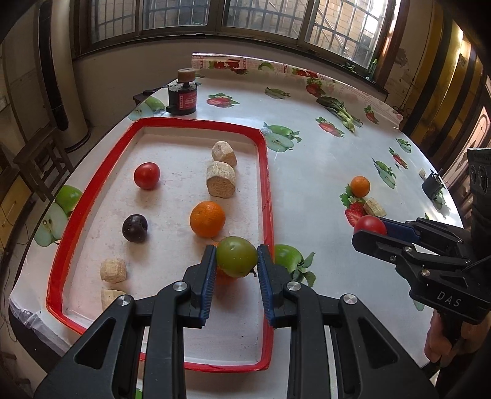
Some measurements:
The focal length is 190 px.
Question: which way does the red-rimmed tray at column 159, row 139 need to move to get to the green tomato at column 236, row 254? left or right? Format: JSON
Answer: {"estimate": "right"}

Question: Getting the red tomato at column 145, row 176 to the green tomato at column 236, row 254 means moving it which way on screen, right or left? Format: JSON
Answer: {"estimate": "right"}

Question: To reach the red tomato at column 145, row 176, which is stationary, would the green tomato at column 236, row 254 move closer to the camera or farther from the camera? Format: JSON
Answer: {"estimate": "farther"}

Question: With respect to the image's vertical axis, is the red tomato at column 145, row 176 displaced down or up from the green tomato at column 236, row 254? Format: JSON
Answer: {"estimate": "up"}

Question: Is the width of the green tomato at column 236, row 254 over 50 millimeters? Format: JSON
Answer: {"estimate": false}

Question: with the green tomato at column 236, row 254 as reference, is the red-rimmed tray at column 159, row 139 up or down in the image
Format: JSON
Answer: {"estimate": "up"}

